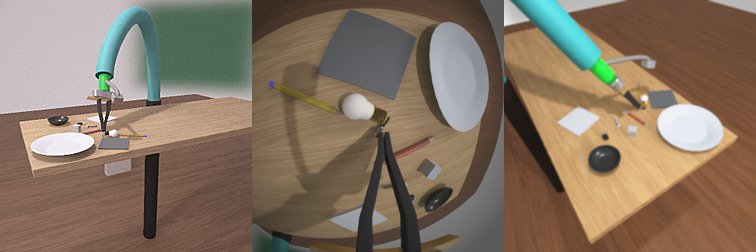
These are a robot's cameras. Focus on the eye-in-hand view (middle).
Out of the plate at (458, 75) and the pencil at (305, 98), closest to the camera is the pencil.
Out of the block at (430, 169) and the tile at (368, 54), closest to the camera is the tile.
Out of the bolt at (381, 128) and the bulb at (363, 109), closest to the camera is the bulb.
Out of the pen at (411, 148) and the spot at (445, 148), closest to the camera is the pen at (411, 148).
Out of the spot at (455, 73) and the spot at (438, 29), closest to the camera is the spot at (438, 29).
